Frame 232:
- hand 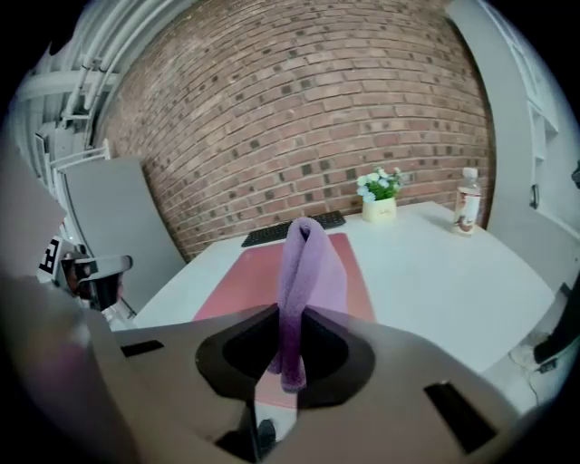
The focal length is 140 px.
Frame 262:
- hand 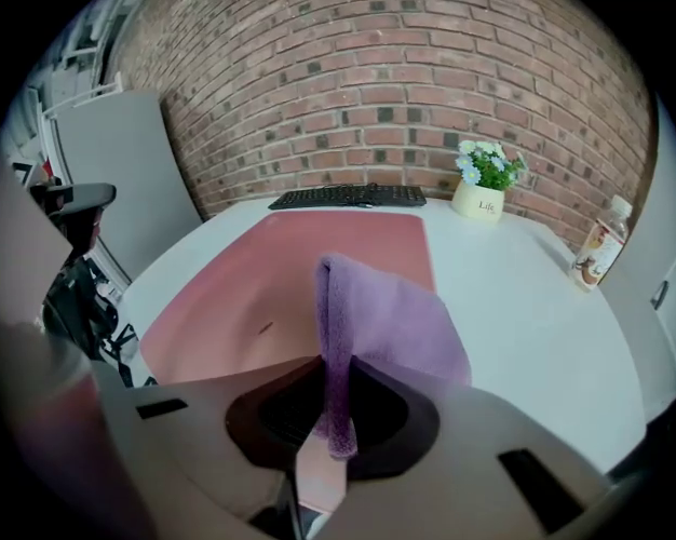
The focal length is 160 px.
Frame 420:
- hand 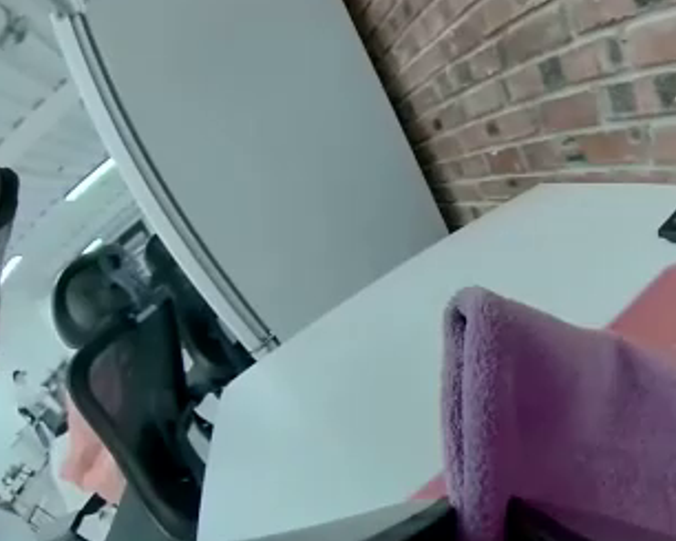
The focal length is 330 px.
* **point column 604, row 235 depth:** 253 millimetres
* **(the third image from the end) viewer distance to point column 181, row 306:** 321 millimetres
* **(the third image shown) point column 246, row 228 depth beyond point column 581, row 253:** 481 millimetres
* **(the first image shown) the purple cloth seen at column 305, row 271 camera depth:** 97 millimetres
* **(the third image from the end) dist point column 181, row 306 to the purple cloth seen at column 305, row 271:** 447 millimetres
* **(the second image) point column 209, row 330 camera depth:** 165 millimetres
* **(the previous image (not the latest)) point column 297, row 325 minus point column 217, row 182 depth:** -471 millimetres
